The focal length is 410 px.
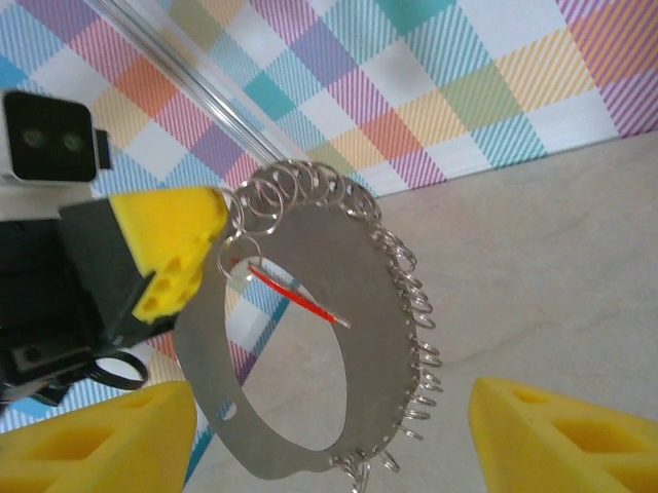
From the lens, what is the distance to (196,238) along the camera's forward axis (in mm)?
158

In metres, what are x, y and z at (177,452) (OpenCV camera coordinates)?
(-0.031, 0.043, 0.085)

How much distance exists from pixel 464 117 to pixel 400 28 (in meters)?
0.160

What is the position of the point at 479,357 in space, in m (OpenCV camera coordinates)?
(0.174, 0.124, 0.451)

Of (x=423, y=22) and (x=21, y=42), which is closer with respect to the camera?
(x=423, y=22)

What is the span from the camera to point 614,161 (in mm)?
489

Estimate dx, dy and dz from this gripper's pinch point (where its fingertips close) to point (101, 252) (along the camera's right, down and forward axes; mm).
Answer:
(-90, -33, 67)

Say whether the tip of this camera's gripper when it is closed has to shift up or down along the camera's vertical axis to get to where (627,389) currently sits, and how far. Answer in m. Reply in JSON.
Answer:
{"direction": "down", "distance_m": 0.084}

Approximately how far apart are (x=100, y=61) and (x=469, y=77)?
0.639m

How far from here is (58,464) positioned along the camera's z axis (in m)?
0.060

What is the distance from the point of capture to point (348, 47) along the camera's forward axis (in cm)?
59.7

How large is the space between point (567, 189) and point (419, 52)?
0.265m

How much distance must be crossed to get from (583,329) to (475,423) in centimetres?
37.3

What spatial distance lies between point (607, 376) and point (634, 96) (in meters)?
0.329

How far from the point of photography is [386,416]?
218 millimetres

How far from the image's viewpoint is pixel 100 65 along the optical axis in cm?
72.5

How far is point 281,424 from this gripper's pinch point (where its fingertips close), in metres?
0.578

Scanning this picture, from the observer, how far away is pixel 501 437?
7.7cm

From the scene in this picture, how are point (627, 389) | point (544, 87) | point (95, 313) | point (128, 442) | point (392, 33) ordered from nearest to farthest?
1. point (128, 442)
2. point (95, 313)
3. point (627, 389)
4. point (544, 87)
5. point (392, 33)

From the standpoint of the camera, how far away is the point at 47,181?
19.0 centimetres

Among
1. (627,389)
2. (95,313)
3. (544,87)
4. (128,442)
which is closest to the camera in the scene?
(128,442)

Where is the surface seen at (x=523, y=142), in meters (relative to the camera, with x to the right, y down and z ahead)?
(0.290, -0.153, 0.582)

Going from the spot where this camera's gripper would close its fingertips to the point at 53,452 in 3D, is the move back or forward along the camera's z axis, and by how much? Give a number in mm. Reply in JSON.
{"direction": "back", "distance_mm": 24}

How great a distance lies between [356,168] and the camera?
2.697ft

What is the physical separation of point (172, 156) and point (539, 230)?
0.654m

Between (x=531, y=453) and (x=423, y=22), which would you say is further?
(x=423, y=22)

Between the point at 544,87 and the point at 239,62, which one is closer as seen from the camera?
the point at 544,87
